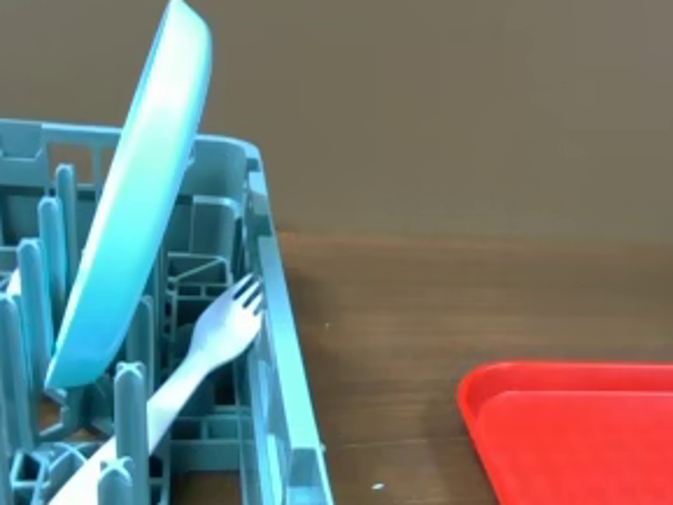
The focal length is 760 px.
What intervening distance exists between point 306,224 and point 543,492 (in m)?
0.334

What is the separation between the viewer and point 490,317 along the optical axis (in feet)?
1.749

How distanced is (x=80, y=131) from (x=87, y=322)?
0.235m

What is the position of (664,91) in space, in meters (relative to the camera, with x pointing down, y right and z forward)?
(-0.137, 0.281, 0.643)

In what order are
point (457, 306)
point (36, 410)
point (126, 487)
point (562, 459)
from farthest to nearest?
point (457, 306) → point (562, 459) → point (36, 410) → point (126, 487)

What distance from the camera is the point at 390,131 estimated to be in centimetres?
61.9

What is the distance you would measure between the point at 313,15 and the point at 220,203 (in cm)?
17.7

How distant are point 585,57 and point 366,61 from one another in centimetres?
18.2

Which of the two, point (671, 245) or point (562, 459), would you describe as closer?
point (562, 459)

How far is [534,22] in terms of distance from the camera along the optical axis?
0.600 metres

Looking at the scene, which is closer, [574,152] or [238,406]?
[238,406]

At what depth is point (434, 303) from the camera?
54.2cm

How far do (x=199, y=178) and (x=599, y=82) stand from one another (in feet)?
1.144

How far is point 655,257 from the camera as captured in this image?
67.6 cm

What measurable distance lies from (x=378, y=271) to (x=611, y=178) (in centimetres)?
24.5

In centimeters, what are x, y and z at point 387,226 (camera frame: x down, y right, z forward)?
(-2.1, 4.5, 65.4)

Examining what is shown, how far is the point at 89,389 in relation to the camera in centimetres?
35.9

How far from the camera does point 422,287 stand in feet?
1.851

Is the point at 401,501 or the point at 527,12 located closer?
the point at 401,501

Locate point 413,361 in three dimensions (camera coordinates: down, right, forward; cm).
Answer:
(6.9, 4.9, 46.9)

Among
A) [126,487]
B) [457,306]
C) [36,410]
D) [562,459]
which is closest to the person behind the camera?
[126,487]

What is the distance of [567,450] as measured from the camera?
0.399 metres

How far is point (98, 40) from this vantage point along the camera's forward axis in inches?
21.81
